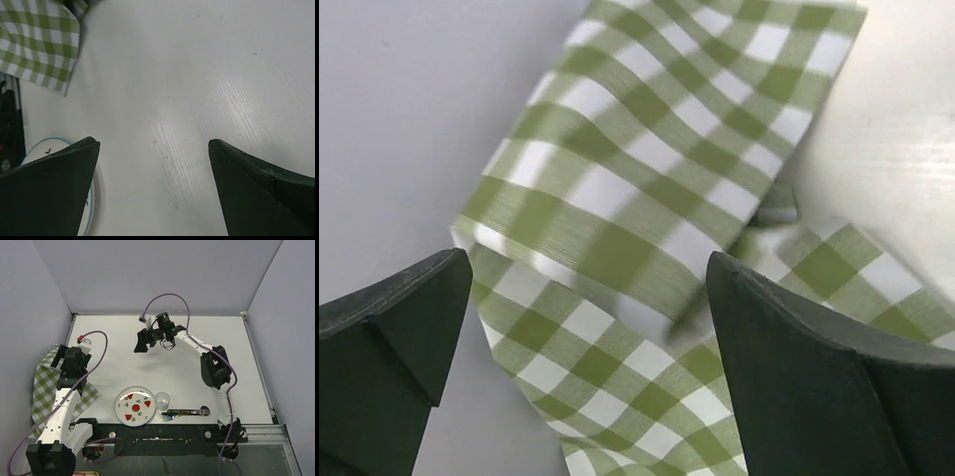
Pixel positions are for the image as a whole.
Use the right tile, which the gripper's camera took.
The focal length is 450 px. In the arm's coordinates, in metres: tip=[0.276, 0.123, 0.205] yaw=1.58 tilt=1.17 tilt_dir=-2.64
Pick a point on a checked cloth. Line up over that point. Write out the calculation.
Checked cloth: at (663, 160)
Where the gripper would land: (792, 252)
Error right in the picture ~ -0.052 m
Error up in the picture ~ 0.051 m
Picture right, in the arm's axes = (cos(yaw), sin(yaw)) = (cos(1.58), sin(1.58)) = (-0.009, 1.000)
Picture up, in the arm's axes = (-sin(yaw), cos(yaw)) = (-1.000, -0.009)
Move = error right * picture right + error up * picture up = -0.052 * (-0.009, 1.000) + 0.051 * (-1.000, -0.009) = (-0.051, -0.052) m
New position = tip + move = (0.276, 0.123) + (-0.051, -0.052) = (0.225, 0.071) m
Length of the move = sqrt((-0.051)**2 + (-0.052)**2) = 0.073 m
Lined up before moving (within 0.02 m)? 0.073 >= 0.02, so no
